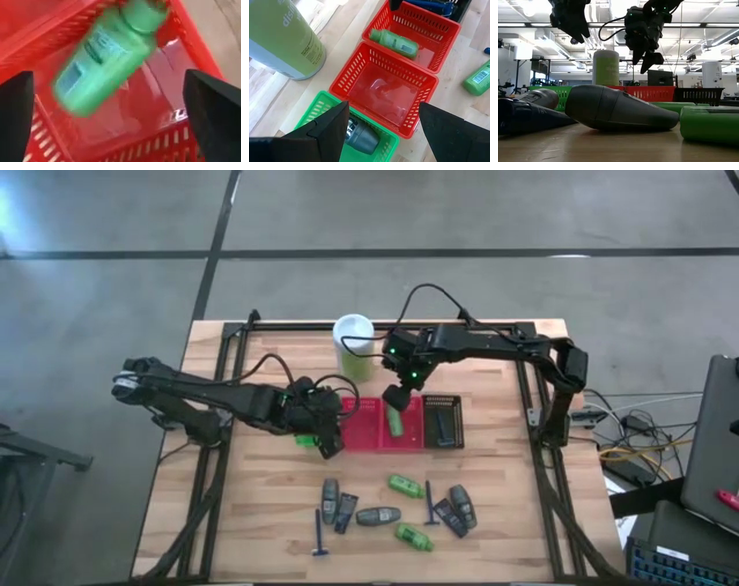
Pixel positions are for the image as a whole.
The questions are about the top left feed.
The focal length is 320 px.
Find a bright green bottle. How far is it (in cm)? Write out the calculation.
Location: (106, 59)
Edges: (89, 31), (132, 74)
Size in pixels = √((132 − 89)² + (74 − 31)²) = 61 px
True size ≈ 3.7 cm
Distance = focal length × true size ÷ size in pixels = 320 × 3.7 ÷ 61 = 19.4 cm
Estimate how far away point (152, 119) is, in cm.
22.6
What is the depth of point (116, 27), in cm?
18.3
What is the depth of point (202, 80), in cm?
10.5
